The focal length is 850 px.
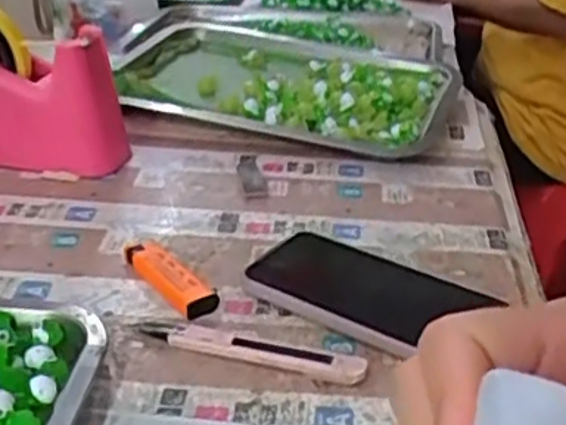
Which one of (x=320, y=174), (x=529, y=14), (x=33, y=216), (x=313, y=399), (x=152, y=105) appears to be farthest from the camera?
(x=529, y=14)

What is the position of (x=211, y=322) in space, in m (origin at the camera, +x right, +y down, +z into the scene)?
(-0.043, 0.066, 0.508)

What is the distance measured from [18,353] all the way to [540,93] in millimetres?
964

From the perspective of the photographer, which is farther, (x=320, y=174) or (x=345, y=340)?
(x=320, y=174)

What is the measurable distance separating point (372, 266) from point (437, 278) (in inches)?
1.69

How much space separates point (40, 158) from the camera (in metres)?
0.781

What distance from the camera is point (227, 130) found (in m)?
0.729

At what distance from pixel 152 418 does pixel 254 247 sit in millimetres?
175

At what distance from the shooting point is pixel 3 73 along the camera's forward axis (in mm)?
657

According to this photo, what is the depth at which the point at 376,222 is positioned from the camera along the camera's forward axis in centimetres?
61.5

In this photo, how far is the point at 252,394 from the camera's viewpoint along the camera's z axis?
1.486 feet

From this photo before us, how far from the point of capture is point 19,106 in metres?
0.691

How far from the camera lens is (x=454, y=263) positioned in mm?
567

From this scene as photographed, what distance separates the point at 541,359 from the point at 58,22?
0.965m

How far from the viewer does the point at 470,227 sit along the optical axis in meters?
0.611

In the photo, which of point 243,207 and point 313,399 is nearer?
point 313,399

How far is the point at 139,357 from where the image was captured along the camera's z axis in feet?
1.581

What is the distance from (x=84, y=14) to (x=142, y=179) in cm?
41.8

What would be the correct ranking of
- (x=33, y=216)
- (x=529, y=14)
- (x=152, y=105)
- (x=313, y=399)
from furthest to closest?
1. (x=529, y=14)
2. (x=152, y=105)
3. (x=33, y=216)
4. (x=313, y=399)

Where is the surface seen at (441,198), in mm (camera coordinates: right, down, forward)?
(124, -11, 657)

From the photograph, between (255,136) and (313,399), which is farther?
(255,136)

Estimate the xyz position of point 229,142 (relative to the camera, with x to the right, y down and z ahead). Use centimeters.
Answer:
(-4.6, -6.0, 72.7)

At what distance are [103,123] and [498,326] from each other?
644mm
